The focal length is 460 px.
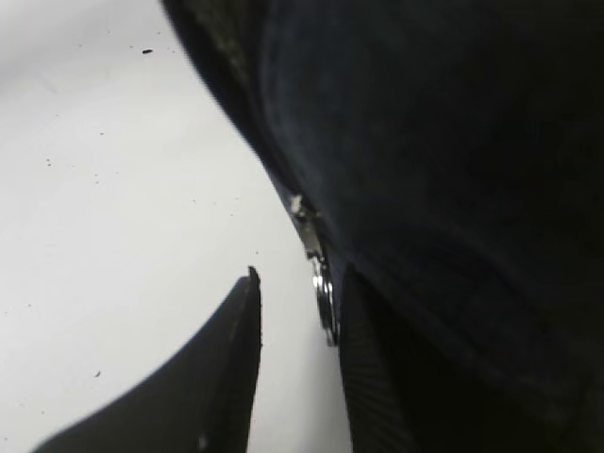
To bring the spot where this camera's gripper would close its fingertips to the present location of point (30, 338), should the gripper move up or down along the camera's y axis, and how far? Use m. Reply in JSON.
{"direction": "down", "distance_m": 0.032}

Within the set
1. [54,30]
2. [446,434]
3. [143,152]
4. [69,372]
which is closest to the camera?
[446,434]

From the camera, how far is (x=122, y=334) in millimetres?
198

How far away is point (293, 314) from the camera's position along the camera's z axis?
18.6cm

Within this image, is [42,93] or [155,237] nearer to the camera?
[155,237]

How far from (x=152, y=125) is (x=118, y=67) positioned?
0.069 meters

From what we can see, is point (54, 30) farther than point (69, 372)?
Yes

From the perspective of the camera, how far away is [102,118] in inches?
11.11

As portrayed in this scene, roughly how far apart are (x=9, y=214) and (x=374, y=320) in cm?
23.7

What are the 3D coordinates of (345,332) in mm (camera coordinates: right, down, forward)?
(10, 30, 111)

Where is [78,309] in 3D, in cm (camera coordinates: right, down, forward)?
(-10.1, 4.5, 21.0)

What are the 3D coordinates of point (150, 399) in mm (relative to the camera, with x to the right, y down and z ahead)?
(-22, 28, 68)

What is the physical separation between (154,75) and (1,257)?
13.6 cm

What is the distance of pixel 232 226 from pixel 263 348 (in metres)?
0.061

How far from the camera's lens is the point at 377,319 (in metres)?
0.093

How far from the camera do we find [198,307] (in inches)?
7.77

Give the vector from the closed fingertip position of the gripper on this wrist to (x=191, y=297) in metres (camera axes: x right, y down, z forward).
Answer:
(-0.048, 0.013, 0.079)

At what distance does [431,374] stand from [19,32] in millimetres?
410

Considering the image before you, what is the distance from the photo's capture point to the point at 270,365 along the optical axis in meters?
0.177

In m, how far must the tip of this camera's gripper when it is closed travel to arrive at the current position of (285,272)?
0.077

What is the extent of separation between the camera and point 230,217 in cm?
22.0

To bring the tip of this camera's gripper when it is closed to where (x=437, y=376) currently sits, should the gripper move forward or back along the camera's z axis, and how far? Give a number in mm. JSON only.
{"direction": "back", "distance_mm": 47}

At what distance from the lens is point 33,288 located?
22.2 centimetres

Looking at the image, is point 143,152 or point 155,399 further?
point 143,152

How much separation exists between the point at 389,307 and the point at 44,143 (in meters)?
0.258

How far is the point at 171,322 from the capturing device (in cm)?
19.6

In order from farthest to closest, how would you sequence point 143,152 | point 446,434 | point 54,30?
point 54,30 > point 143,152 > point 446,434
